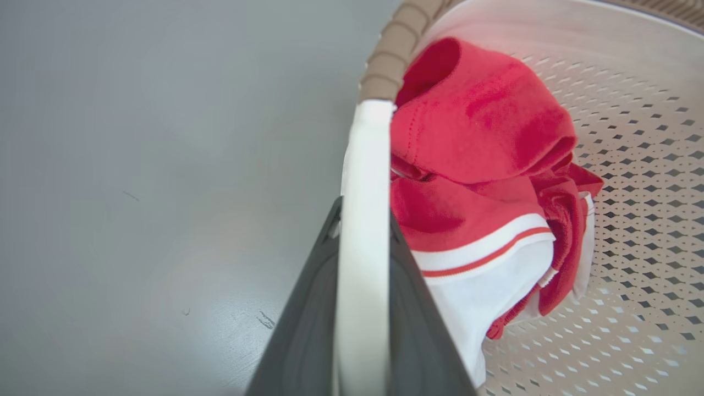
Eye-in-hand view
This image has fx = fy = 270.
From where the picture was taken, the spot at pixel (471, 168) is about 4.9 inches away.
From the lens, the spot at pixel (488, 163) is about 5.0 inches away.
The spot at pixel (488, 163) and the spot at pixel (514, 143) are 0.7 inches apart.
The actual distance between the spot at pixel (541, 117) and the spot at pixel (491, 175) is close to 1.5 inches.
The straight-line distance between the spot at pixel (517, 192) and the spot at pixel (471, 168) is 1.6 inches.
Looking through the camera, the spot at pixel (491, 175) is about 5.1 inches away.
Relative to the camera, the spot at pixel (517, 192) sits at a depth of 5.7 inches.
